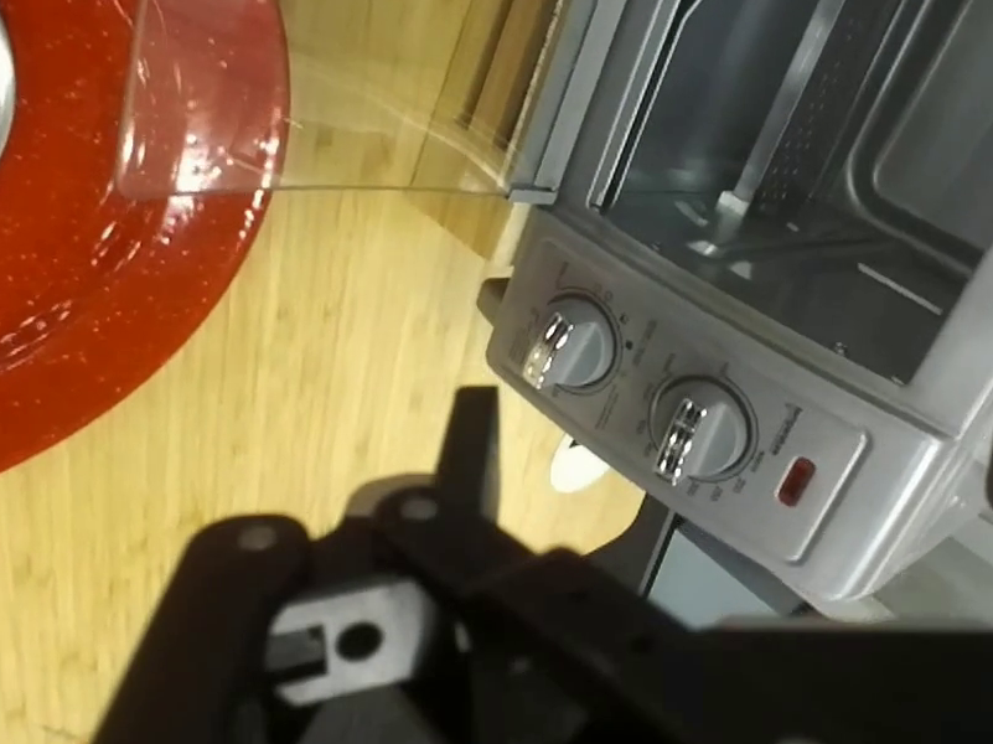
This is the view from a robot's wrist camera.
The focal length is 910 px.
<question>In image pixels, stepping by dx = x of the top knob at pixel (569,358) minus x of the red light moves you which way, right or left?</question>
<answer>Left</answer>
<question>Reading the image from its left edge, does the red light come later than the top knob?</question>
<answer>Yes</answer>
